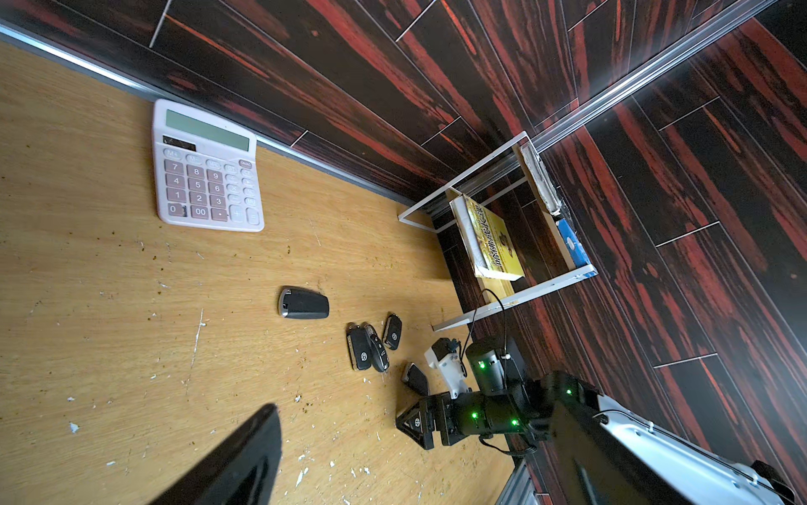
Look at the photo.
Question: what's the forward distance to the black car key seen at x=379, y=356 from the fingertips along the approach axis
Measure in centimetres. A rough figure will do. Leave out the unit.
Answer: 30

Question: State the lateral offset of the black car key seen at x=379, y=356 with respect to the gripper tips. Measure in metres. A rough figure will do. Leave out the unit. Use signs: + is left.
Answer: 0.06

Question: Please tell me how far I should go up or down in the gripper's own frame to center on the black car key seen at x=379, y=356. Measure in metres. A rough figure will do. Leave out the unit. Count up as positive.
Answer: -0.28

